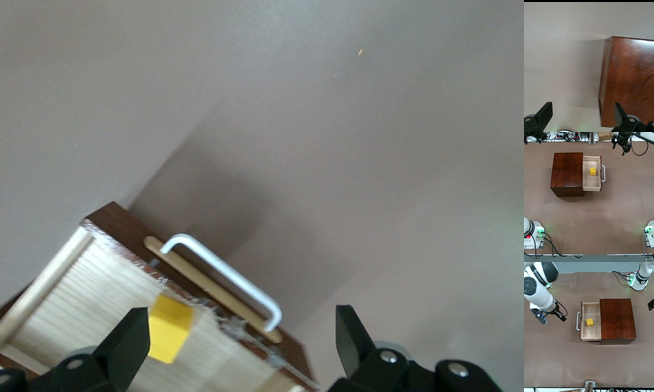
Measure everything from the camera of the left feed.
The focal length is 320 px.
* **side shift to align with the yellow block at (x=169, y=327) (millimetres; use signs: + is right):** -92
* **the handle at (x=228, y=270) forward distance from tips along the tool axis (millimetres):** 198
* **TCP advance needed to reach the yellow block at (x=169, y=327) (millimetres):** 177
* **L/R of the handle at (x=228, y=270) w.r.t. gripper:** left
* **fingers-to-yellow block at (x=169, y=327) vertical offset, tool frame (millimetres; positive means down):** 107
